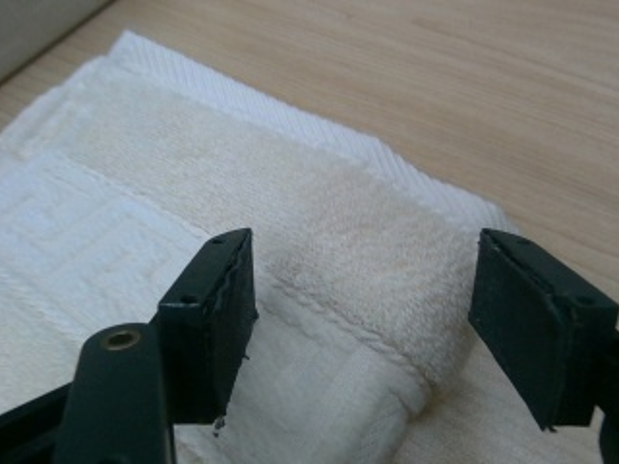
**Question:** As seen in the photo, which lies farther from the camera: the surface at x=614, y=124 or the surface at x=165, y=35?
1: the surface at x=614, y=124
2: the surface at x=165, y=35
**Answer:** 2: the surface at x=165, y=35

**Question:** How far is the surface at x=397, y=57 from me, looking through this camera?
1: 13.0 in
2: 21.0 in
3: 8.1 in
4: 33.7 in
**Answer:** 3: 8.1 in

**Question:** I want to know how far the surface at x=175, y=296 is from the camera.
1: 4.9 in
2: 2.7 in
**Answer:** 2: 2.7 in

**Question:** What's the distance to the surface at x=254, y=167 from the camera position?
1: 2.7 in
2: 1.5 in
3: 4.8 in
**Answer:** 3: 4.8 in

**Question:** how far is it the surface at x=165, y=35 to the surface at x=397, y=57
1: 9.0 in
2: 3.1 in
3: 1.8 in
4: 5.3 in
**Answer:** 4: 5.3 in

